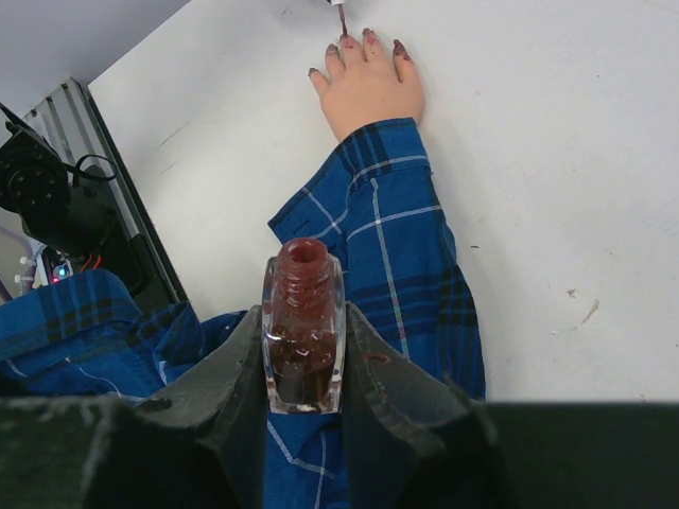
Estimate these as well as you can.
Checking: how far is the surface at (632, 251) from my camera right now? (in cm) 30.3 cm
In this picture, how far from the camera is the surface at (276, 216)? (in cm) 39.1 cm
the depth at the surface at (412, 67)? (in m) 0.403 m
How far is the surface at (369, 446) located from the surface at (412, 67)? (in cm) 38.4 cm
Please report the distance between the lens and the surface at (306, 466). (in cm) 24.8 cm
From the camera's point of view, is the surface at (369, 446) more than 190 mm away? no
